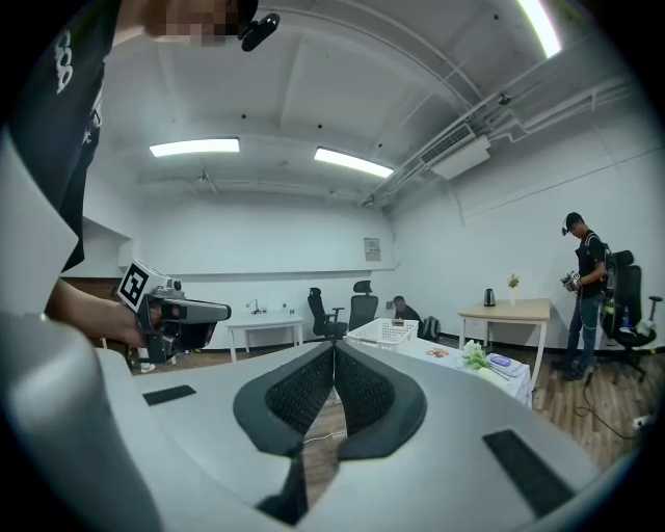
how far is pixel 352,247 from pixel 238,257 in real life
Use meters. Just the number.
2.35
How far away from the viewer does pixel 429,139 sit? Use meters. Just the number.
2.04
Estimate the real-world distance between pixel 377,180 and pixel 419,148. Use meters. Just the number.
1.09
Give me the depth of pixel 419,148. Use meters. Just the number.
2.26
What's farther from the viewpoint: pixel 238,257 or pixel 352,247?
pixel 352,247
